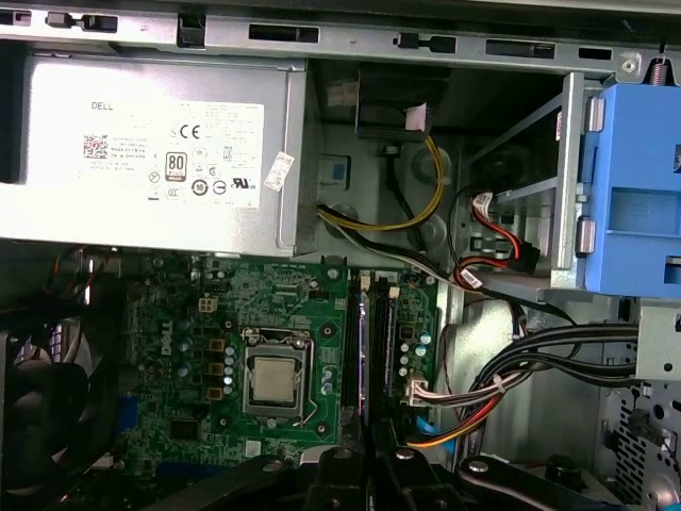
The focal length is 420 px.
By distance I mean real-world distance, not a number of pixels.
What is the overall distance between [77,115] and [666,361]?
26.2 cm

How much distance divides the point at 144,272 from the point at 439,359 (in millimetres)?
236

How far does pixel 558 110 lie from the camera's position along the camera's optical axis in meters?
0.183

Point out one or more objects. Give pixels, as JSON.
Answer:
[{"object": "ram", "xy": [367, 352]}]

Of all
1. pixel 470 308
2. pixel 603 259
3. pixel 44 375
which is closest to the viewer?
pixel 603 259

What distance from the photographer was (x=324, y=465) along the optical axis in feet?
0.322

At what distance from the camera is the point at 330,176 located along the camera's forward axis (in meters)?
0.323

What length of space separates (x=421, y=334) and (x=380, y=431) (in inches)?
7.48

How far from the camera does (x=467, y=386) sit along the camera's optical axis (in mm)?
332

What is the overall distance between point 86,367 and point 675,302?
293mm

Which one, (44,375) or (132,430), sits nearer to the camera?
(44,375)

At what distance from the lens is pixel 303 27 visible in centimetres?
16.1

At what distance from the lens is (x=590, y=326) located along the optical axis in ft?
0.766

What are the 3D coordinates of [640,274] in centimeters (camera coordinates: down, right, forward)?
(0.5, 11.6, 16.0)

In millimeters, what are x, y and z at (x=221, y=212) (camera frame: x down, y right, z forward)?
(-20, -48, 174)

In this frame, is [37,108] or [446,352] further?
[446,352]

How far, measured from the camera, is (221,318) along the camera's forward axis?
317 millimetres

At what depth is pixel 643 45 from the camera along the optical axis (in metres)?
0.162
